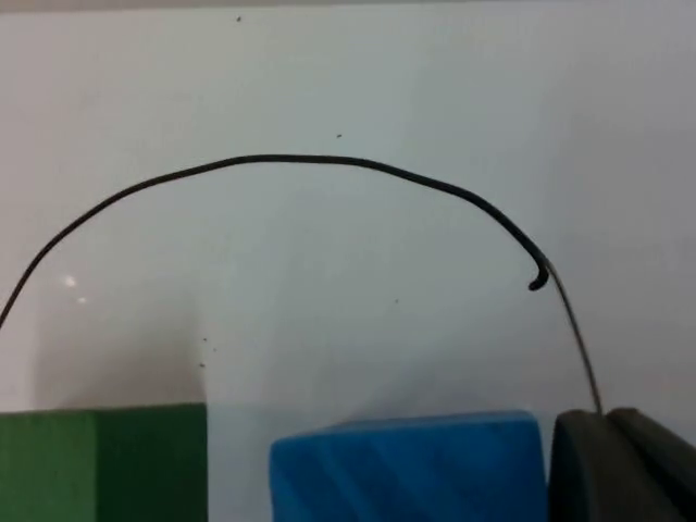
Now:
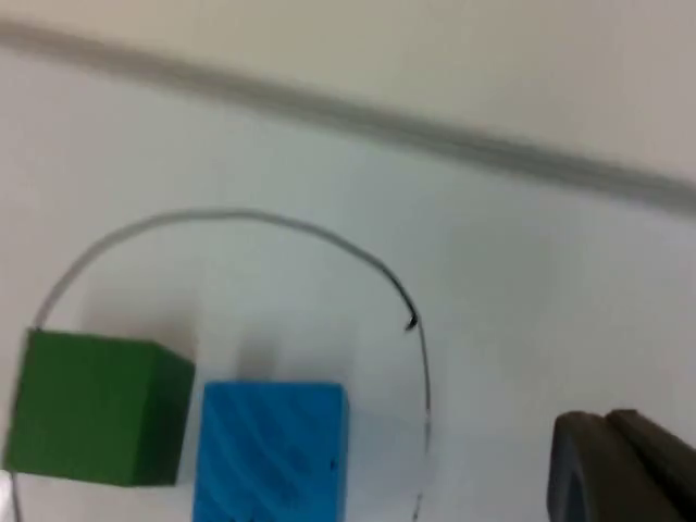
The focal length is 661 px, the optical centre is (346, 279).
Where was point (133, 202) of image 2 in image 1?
[79, 177]
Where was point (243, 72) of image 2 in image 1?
out of view
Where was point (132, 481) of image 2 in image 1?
out of view
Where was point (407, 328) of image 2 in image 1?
[535, 288]
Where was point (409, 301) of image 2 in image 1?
[528, 244]
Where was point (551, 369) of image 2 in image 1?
out of view
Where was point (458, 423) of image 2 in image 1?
hidden
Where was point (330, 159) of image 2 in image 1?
[353, 40]
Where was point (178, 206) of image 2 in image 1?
[143, 168]
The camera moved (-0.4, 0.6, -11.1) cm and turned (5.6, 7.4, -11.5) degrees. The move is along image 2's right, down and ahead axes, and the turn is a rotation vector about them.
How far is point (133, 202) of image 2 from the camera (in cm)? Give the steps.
Same point in image 1: (79, 177)
Lens distortion: small
Corrected for the turn = (79, 177) rotated by (-5.6, -7.4, 11.5) degrees = (0, 176)
Parallax in x = 0 - 133 = -133 px
Pixels from centre = 0 - 346 = -346 px
Depth = (focal length × move right - pixels from centre × move ahead) / parallax = (661 × (-0.4) - (-346) × (-11.1)) / (-133) = (-264.4 - 3840.6) / (-133) = -4105 / (-133) = 30.9 cm
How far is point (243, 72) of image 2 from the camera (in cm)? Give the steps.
Same point in image 1: out of view, so can't triangulate
Estimated depth ≈ 32.4 cm
